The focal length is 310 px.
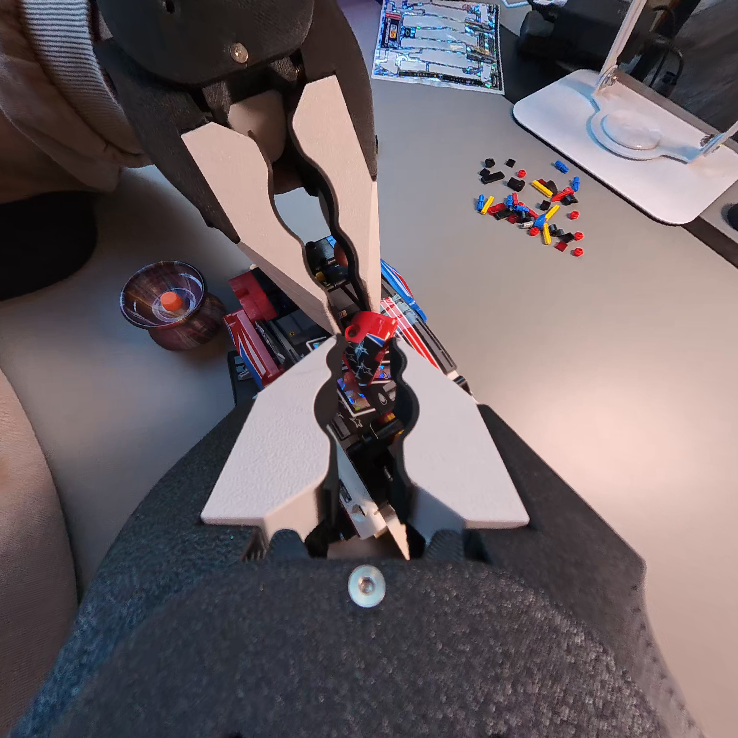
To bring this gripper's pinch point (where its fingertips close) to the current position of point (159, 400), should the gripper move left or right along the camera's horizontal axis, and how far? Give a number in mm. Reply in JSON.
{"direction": "left", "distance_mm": 147}

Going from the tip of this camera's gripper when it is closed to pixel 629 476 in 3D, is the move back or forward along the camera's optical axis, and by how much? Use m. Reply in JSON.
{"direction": "forward", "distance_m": 0.063}

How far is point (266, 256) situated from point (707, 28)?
3.439 meters

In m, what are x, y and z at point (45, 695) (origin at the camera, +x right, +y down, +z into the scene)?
(-0.044, 0.045, 0.042)

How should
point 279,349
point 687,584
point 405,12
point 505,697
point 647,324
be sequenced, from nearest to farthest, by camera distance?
point 505,697 < point 279,349 < point 687,584 < point 647,324 < point 405,12

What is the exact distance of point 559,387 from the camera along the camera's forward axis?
0.237 meters

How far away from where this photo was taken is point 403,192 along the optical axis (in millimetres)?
305

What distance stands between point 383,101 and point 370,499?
16.64 inches

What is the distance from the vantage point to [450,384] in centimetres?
10.2

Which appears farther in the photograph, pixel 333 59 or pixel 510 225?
pixel 510 225

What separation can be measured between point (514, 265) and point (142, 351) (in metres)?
0.313

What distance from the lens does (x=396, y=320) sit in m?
0.171

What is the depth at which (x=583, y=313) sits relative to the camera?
0.263 metres

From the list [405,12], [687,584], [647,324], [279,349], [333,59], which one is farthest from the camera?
[405,12]

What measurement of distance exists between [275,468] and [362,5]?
63.8 cm

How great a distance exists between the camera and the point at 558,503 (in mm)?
66

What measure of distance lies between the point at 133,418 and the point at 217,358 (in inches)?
2.63

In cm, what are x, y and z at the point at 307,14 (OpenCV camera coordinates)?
(-2.3, -13.1, 11.5)

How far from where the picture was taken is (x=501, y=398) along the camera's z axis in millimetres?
232

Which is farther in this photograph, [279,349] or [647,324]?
[647,324]

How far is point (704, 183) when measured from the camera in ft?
1.072

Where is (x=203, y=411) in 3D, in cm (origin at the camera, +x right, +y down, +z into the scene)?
(-11.5, 3.0, 21.6)

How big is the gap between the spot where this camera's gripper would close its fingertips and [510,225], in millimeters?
232

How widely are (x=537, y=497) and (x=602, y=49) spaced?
22.30 inches

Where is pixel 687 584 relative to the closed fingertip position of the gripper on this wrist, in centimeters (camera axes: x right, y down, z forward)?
(19.8, 14.8, 4.0)

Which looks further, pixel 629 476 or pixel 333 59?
pixel 629 476

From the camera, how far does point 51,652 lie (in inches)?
5.83
